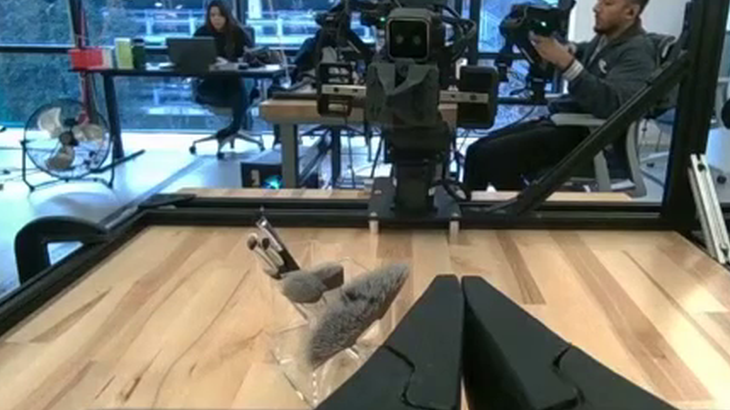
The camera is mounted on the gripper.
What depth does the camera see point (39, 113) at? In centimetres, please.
Close to 417.8 centimetres.

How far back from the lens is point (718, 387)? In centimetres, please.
That's 39.5 centimetres.

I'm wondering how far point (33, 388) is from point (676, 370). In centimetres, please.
Just about 49.4 centimetres.

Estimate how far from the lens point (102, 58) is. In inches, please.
Around 162.8 inches.

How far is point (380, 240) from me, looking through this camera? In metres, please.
The camera is 0.706 metres from point (380, 240).

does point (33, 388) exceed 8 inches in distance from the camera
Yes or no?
yes

